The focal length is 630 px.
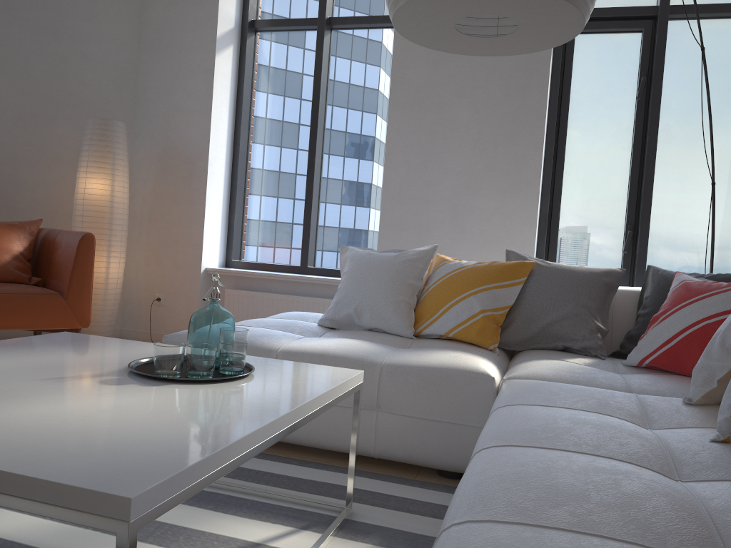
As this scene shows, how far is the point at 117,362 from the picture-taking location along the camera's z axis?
1737mm

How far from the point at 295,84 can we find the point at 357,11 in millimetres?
702

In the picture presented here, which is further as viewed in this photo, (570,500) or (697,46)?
(697,46)

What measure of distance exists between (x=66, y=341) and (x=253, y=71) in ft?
11.2

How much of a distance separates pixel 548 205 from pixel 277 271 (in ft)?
6.57

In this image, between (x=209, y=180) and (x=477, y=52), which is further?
(x=209, y=180)

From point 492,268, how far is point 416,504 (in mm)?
1207

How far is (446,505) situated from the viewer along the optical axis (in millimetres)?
2020

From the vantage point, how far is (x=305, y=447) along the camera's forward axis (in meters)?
2.54

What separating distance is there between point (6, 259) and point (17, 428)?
2.80m

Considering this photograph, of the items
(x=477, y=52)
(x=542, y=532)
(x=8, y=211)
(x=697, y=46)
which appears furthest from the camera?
(x=8, y=211)

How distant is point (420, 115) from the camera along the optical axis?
161 inches

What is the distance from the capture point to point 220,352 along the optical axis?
1.68 meters

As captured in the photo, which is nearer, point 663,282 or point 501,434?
point 501,434

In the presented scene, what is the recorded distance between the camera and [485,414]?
2.16 meters

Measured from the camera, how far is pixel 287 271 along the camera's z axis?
15.5 ft

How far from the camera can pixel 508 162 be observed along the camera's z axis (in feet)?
12.9

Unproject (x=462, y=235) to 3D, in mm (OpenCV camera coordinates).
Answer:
(614, -242, 4016)

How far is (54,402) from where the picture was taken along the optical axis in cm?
130

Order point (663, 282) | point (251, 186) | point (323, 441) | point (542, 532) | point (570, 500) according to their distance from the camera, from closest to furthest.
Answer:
point (542, 532) → point (570, 500) → point (323, 441) → point (663, 282) → point (251, 186)

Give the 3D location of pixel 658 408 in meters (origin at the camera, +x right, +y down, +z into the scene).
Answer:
(0.81, 0.37, 1.75)

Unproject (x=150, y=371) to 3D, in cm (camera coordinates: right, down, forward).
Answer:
(-56, 25, 165)

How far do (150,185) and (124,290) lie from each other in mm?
810
